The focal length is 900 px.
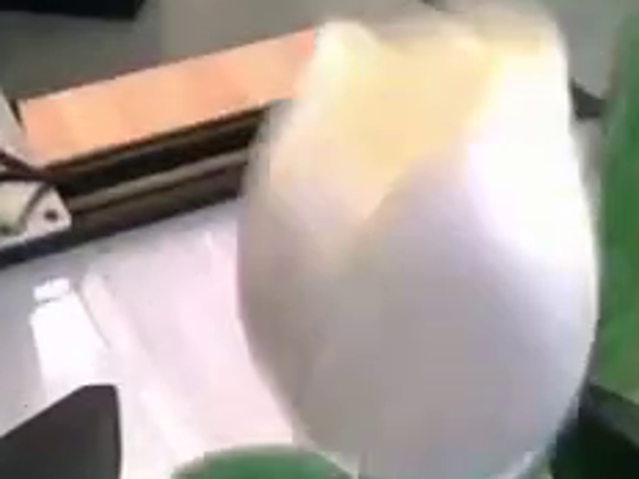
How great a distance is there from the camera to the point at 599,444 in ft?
0.313

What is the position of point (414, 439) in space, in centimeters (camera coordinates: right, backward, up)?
(1.0, -9.5, -2.1)

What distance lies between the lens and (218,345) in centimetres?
50.6

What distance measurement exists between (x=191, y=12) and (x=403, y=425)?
2750 mm

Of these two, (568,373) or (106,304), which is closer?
(568,373)

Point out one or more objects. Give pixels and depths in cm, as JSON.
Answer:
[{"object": "white tulip", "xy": [428, 262], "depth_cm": 8.5}]

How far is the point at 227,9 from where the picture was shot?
2.745 metres

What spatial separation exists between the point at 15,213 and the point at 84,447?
49.5cm

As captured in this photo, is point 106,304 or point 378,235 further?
point 106,304

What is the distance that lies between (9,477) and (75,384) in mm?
422

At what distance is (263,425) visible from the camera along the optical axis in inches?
18.25

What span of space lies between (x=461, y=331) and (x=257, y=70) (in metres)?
0.667

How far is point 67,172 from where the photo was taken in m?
0.596

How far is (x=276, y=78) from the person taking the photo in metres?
0.723

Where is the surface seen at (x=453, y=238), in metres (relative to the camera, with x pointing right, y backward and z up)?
(0.012, -0.084, 0.000)

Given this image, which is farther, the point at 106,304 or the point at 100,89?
the point at 100,89

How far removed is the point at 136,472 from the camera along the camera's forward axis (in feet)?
1.430

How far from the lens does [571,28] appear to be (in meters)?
2.711
